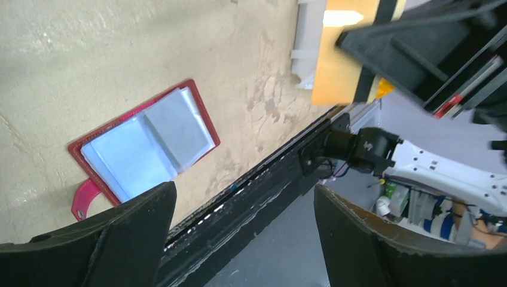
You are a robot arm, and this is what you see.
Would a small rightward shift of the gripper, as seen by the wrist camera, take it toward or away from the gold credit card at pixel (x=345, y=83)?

toward

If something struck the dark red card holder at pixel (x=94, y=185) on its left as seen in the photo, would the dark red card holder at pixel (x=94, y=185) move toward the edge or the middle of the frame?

the middle

